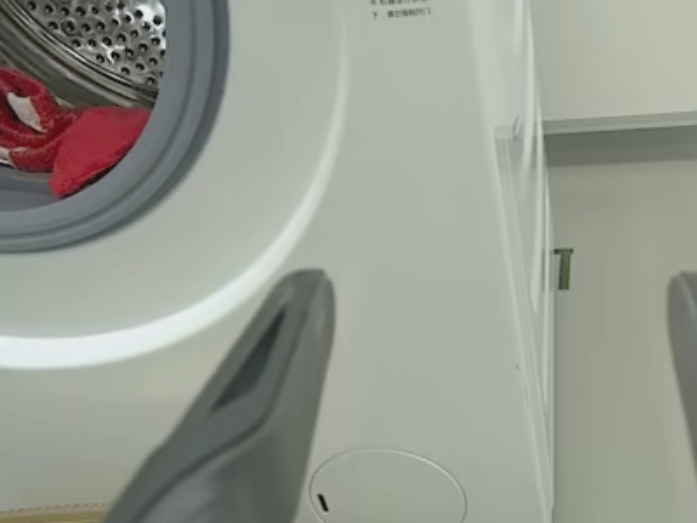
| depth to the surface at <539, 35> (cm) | 98.9 |
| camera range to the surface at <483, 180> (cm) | 43.1 |
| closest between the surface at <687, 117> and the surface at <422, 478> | surface at <422, 478> |
